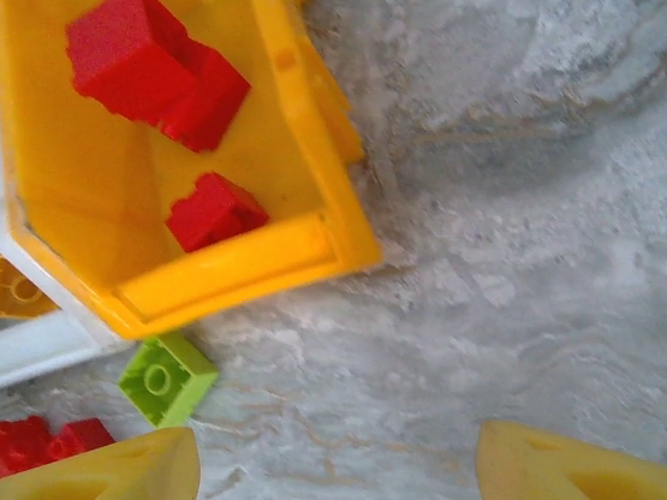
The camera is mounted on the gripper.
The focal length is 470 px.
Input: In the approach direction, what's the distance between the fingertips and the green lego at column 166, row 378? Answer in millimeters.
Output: about 104 mm
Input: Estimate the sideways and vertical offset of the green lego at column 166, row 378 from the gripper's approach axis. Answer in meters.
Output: left 0.077 m, down 0.064 m
